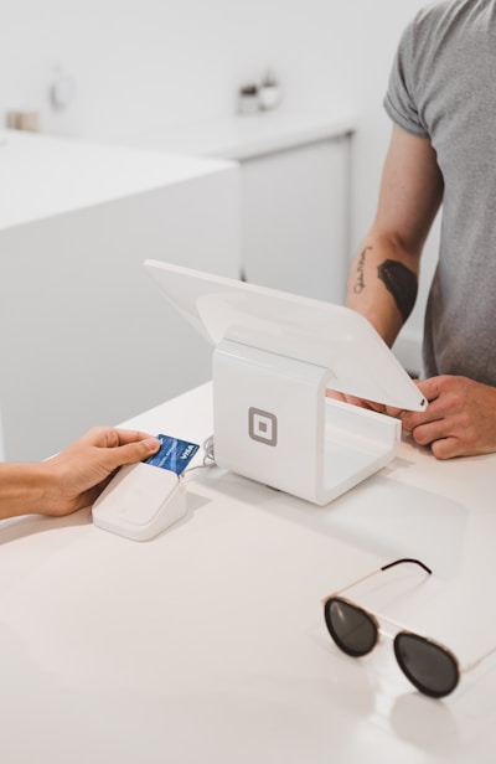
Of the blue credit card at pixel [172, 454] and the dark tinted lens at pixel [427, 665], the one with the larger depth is the blue credit card.
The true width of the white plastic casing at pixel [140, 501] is 0.1 m.
